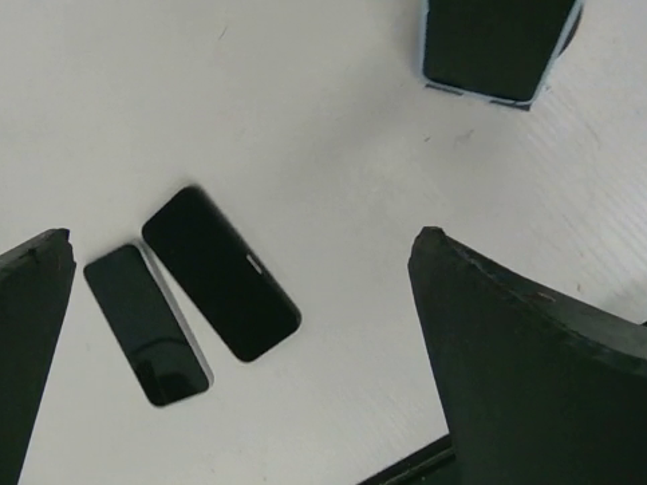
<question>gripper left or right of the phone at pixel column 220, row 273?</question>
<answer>Right</answer>
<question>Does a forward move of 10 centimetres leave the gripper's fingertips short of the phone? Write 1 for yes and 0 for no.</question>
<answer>1</answer>
